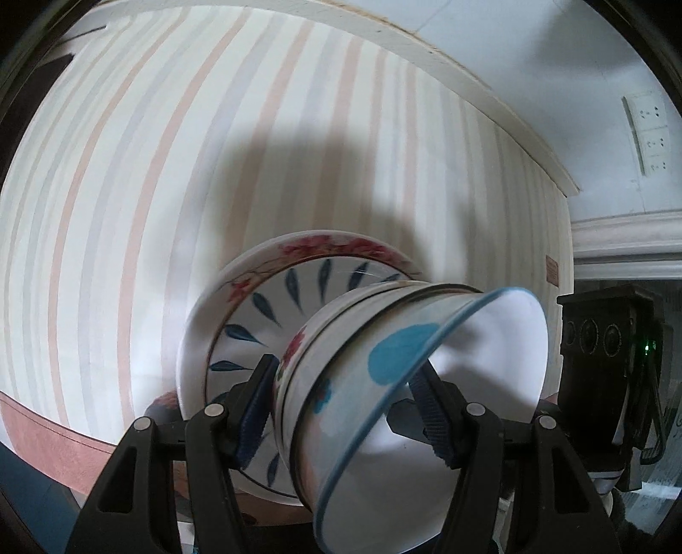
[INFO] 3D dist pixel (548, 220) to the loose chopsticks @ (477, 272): No loose chopsticks in this image.
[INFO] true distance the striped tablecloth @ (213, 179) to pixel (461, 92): 363 mm.
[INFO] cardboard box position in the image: Not in frame.
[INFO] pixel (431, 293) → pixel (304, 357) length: 47 mm.
